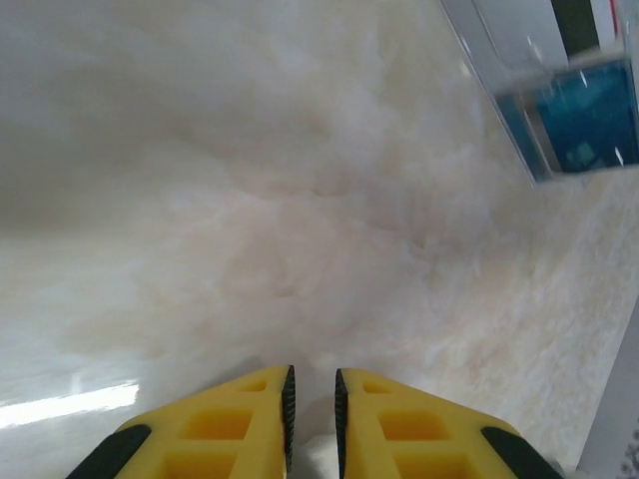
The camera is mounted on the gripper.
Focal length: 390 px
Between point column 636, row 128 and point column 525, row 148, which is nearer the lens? point column 636, row 128
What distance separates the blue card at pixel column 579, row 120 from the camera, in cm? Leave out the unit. 21.5
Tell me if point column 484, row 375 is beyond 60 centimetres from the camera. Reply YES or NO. NO
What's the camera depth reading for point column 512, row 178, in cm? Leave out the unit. 25.5
